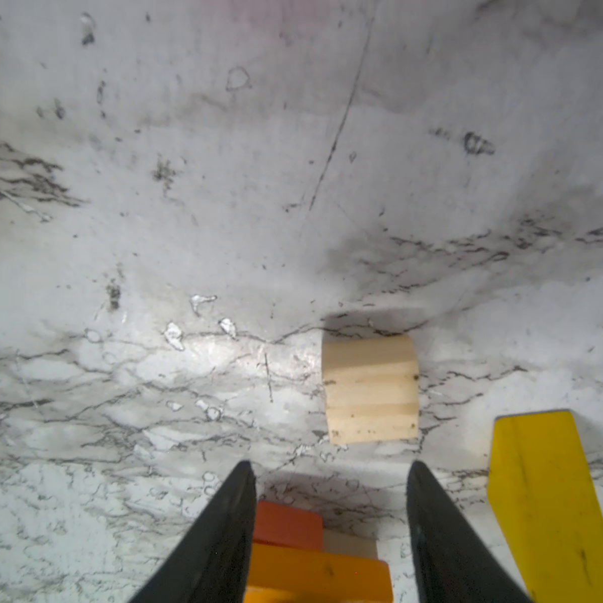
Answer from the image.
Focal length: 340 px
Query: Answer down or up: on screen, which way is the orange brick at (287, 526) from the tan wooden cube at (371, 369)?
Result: Down.
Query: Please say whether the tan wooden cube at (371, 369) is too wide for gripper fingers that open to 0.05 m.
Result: No.
